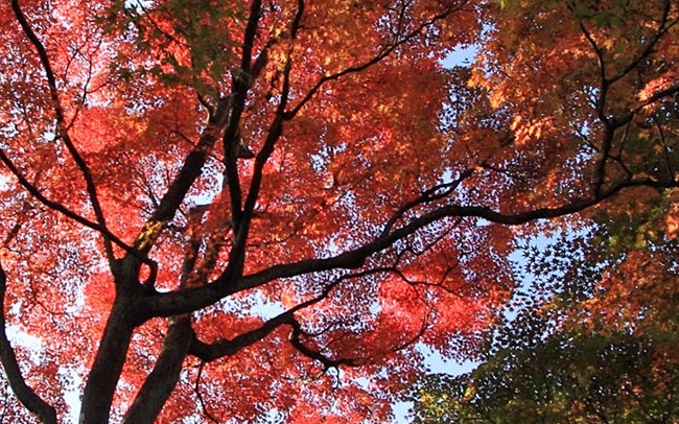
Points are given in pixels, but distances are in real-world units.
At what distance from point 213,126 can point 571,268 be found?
4.92 meters

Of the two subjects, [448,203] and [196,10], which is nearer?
[196,10]

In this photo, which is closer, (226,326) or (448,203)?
(448,203)

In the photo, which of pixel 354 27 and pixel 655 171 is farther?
pixel 655 171

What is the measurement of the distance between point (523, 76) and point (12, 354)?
5119 mm

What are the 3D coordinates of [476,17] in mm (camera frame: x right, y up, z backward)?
(1240, 1832, -7154)

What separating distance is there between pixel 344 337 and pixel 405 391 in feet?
4.98

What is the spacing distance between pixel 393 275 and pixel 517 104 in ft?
10.2

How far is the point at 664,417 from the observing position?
8.98m

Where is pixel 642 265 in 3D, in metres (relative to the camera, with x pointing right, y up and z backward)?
(3.16, -0.61, -8.15)

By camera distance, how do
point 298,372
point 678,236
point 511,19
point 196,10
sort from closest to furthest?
point 196,10 < point 511,19 < point 678,236 < point 298,372

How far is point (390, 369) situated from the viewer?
9679mm

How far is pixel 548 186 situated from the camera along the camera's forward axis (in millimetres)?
7502

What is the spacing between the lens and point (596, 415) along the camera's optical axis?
365 inches

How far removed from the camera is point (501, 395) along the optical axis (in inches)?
369

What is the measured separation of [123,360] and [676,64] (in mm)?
5522

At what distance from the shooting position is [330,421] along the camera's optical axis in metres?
10.7

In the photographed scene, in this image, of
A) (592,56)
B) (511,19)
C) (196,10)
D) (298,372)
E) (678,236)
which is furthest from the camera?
(298,372)

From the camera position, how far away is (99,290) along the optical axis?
964 centimetres

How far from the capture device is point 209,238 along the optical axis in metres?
6.84

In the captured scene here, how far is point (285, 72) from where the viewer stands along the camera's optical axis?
5196mm

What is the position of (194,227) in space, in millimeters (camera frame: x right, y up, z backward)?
(-1532, -163, -7207)

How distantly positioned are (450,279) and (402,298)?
73cm
